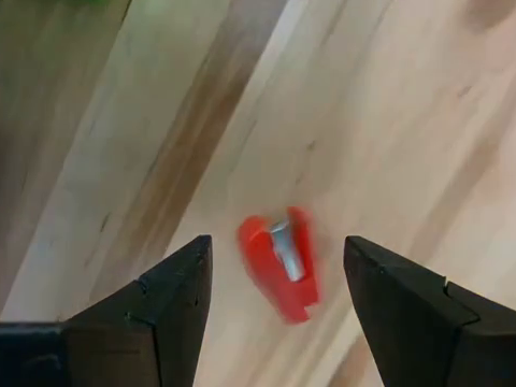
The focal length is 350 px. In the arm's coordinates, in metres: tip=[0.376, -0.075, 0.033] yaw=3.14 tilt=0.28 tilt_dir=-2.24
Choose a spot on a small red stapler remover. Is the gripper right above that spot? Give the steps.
Small red stapler remover: pixel (275, 263)
Spot straight below the gripper: (271, 248)
Error right in the image ≈ 0.001 m
Error up in the image ≈ -0.006 m
Image right, in the arm's axes = (cos(yaw), sin(yaw)) = (cos(3.14), sin(3.14)) = (-1.000, 0.002)
Image up, in the arm's axes = (-sin(yaw), cos(yaw)) = (-0.002, -1.000)
Move = error right × image right + error up × image up = 0.001 × (-1.000, 0.002) + (-0.006) × (-0.002, -1.000) = (-0.001, 0.006) m
Target = tip + move = (0.376, -0.075) + (-0.001, 0.006) = (0.375, -0.069) m
Length of the move = √((-0.001)² + 0.006²) = 0.006 m
Lined up (within 0.02 m)? 0.006 < 0.02, so yes
